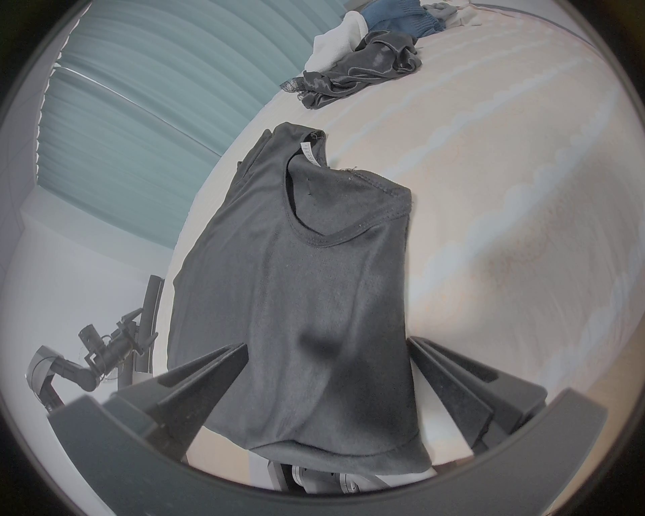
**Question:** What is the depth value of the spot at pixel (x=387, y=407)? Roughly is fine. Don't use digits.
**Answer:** six centimetres

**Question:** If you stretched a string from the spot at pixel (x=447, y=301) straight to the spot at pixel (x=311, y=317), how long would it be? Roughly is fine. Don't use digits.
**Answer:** eight centimetres

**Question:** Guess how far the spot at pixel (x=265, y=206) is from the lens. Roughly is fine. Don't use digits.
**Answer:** twenty-two centimetres

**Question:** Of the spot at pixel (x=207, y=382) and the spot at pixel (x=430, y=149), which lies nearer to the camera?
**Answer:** the spot at pixel (x=207, y=382)

